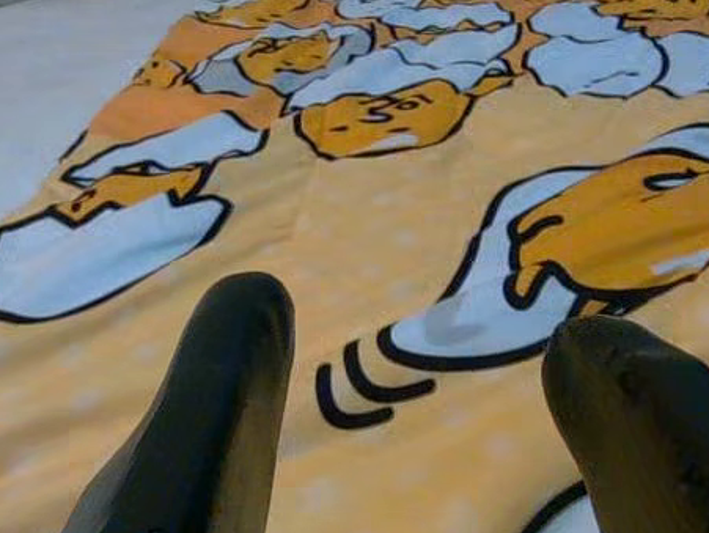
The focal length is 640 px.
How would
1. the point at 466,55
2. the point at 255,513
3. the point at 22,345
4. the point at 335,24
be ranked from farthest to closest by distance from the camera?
the point at 335,24 → the point at 466,55 → the point at 22,345 → the point at 255,513

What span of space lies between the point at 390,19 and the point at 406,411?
538 millimetres

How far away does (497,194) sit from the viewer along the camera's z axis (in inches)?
13.66

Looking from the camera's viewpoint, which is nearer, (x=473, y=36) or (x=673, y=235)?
(x=673, y=235)

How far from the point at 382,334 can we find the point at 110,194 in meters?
0.234

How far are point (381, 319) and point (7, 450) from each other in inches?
5.98

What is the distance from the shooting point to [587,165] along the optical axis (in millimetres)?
359

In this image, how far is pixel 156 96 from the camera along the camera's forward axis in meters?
0.555

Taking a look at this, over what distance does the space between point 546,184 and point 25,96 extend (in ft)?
1.784

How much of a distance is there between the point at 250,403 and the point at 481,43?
1.827ft

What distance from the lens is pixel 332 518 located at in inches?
7.37

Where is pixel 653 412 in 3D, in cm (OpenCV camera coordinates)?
(3.4, 1.7, 7.1)

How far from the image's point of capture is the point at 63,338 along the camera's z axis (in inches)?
11.64

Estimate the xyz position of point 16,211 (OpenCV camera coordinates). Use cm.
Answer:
(-21.7, -3.5, 41.7)

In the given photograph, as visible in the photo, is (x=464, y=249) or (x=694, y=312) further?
(x=464, y=249)

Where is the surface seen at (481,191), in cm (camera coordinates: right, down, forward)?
(7.0, -4.1, 35.3)

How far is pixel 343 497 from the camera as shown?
19.2 centimetres

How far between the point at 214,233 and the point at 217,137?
0.133 meters

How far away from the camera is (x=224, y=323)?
0.275 feet

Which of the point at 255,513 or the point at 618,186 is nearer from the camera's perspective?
the point at 255,513

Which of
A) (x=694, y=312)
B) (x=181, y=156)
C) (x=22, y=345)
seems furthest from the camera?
(x=181, y=156)

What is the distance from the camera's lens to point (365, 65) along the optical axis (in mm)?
556

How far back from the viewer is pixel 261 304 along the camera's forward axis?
9.2 cm
